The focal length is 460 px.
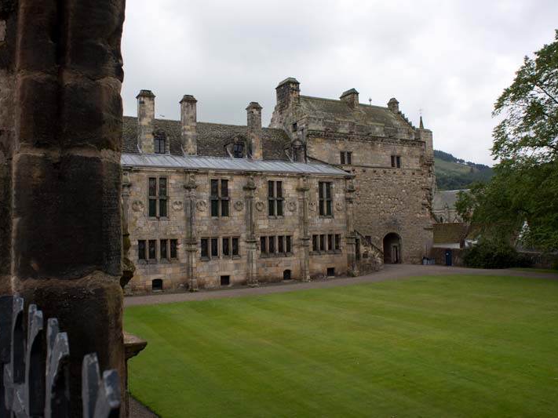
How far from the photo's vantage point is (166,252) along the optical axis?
83.4 ft

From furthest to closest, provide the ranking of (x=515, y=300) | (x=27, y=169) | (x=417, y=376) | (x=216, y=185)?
(x=216, y=185) > (x=515, y=300) > (x=417, y=376) > (x=27, y=169)

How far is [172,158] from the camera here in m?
27.6

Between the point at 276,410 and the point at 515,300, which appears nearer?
the point at 276,410

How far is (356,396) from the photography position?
29.4 feet

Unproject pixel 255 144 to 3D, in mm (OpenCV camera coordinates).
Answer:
(-1632, -4451, 31509)

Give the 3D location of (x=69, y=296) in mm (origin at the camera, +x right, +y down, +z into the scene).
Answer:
(-992, 416, 2142)

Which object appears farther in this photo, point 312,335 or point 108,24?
point 312,335

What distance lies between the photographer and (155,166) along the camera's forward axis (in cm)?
2489

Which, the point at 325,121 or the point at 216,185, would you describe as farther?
the point at 325,121

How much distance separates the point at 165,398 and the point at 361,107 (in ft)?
118

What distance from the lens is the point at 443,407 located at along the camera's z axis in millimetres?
8379

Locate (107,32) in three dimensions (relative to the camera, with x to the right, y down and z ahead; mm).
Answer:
(-907, -936, 2401)

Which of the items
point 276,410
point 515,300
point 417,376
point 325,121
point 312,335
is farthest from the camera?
point 325,121

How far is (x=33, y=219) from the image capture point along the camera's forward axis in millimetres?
2132

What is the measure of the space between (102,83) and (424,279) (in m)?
27.6

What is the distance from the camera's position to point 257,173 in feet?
91.9

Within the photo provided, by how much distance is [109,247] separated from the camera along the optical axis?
2.32 metres

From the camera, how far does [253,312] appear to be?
59.7 ft

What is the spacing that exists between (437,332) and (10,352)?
14106mm

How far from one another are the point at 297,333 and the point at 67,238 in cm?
1288

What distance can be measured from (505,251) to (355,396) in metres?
31.5

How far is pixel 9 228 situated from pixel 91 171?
1.53 ft
